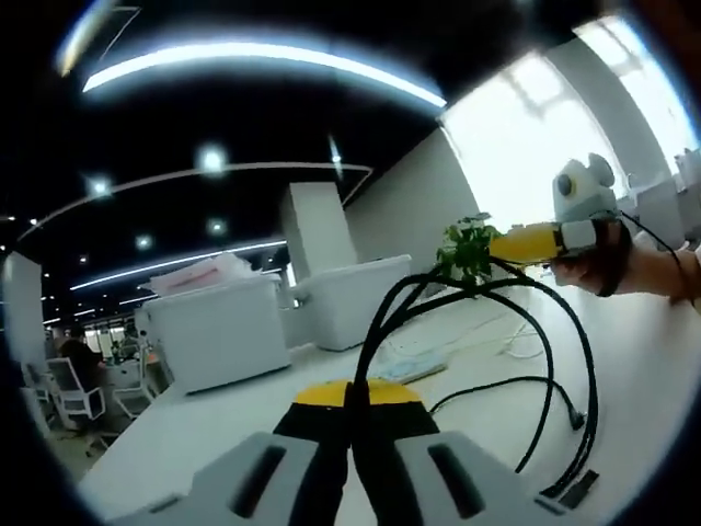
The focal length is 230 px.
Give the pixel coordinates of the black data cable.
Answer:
[550, 365]

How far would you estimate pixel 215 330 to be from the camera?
0.521 m

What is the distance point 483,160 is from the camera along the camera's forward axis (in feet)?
7.250

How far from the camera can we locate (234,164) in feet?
7.585

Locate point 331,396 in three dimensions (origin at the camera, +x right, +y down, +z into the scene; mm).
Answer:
(-11, 53, 85)

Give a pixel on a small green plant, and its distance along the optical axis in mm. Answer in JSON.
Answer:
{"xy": [470, 247], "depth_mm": 828}

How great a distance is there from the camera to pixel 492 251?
14.5 centimetres

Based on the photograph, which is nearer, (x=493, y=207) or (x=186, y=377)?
(x=186, y=377)

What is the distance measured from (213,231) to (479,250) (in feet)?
15.095

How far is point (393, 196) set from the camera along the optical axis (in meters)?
3.552

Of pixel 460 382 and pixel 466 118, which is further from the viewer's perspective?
pixel 466 118

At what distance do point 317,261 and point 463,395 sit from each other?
2841 mm

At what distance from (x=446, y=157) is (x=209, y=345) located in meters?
3.048

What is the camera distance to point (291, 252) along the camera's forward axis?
11.308 feet

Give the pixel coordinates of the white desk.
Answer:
(646, 373)

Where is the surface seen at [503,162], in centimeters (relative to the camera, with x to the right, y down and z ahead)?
(161.9, -117.0, 201.5)

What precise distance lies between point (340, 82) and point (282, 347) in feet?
8.356

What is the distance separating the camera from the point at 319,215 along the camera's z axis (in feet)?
10.492

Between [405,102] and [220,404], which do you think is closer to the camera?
[220,404]

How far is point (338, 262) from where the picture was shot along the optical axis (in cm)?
314.0
